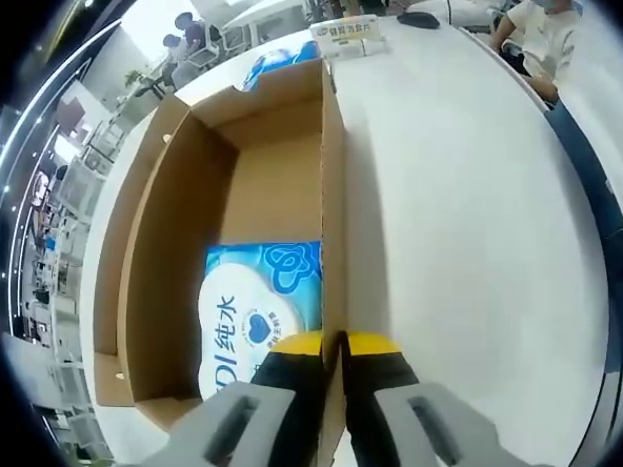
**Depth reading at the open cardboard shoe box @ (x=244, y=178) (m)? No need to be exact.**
0.24 m

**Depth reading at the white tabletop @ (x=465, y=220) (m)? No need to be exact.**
0.15 m

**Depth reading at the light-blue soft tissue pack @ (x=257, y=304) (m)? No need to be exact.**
0.12 m

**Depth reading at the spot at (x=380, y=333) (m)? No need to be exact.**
0.15 m

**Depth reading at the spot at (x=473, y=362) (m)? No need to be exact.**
0.11 m

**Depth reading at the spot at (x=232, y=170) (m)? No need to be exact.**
0.25 m

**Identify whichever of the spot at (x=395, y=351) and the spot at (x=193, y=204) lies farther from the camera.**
the spot at (x=193, y=204)

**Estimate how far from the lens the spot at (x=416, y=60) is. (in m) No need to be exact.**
0.24 m

